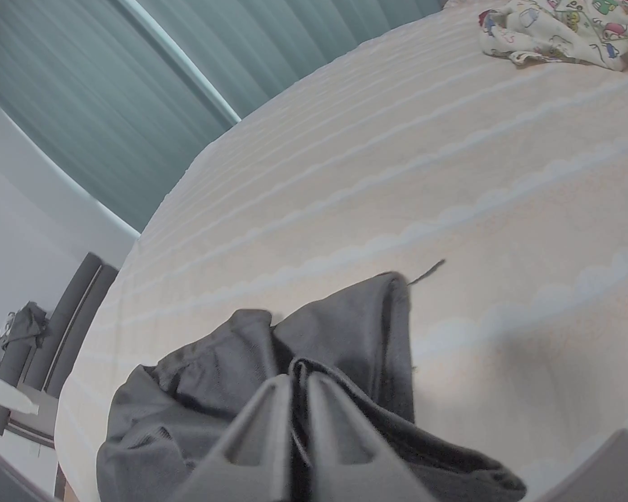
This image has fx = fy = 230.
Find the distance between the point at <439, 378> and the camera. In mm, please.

100

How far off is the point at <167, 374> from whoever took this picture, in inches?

6.6

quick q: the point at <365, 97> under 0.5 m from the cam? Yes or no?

yes

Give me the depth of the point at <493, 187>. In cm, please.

14.3

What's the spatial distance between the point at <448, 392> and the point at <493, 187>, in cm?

13.8

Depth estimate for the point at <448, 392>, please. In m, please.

0.094

